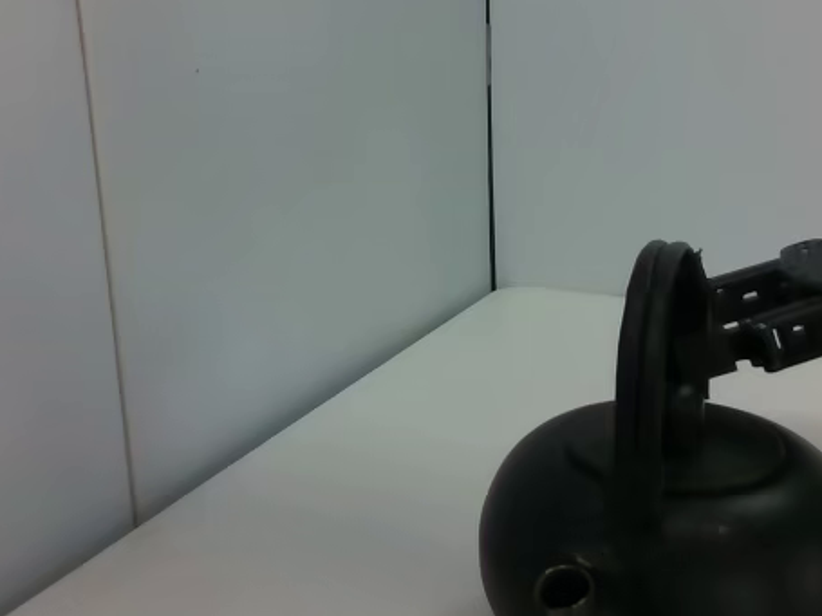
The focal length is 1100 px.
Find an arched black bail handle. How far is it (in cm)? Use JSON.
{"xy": [669, 284], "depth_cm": 35.7}
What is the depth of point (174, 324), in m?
0.557
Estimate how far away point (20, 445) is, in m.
0.484
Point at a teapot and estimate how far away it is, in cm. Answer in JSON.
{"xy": [665, 532], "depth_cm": 34.2}
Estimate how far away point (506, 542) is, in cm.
38.0
